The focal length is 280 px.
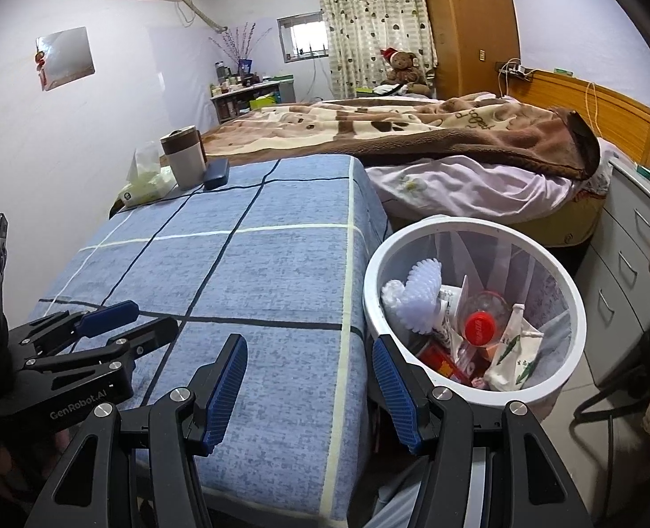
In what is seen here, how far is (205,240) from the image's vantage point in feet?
1.183

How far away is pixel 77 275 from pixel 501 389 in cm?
62.8

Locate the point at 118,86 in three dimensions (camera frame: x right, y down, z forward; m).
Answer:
(-1.270, -1.153, 1.086)

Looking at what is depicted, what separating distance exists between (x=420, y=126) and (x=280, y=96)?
1801mm

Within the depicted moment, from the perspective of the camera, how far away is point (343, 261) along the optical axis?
286 millimetres

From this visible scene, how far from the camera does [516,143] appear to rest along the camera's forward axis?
628 millimetres

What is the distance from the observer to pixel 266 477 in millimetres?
132

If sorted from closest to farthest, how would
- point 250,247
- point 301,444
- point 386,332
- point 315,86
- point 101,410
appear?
point 101,410 → point 301,444 → point 386,332 → point 250,247 → point 315,86

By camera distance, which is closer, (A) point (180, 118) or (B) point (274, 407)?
(B) point (274, 407)

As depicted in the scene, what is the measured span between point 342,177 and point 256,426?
406 millimetres

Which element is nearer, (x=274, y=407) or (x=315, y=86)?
(x=274, y=407)

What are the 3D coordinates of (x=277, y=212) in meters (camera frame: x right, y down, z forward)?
(-0.068, -0.074, 0.388)

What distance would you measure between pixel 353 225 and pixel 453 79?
6.956 ft

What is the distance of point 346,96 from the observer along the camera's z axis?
2320 millimetres

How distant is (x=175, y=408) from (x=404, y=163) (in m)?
0.704

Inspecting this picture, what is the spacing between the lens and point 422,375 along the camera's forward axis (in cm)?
8.8

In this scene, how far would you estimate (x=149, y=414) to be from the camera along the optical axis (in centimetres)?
6.1

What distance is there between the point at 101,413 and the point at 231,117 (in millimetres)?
2799

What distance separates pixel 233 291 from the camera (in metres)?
0.273

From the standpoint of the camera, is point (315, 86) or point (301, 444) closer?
point (301, 444)

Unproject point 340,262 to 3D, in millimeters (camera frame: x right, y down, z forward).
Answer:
(16, -2, 285)

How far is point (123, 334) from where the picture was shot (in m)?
0.126

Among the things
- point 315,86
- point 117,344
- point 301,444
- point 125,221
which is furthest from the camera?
point 315,86
